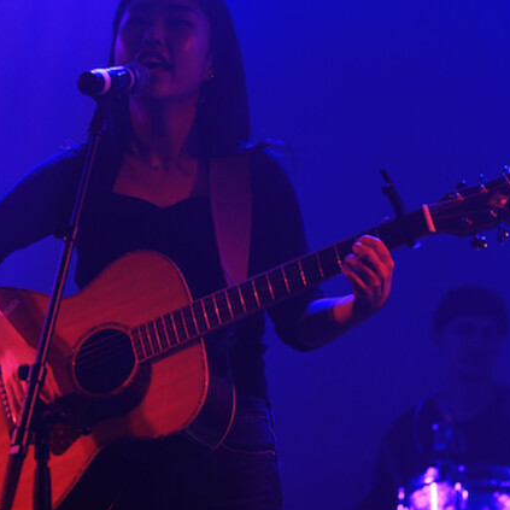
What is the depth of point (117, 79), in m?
4.682
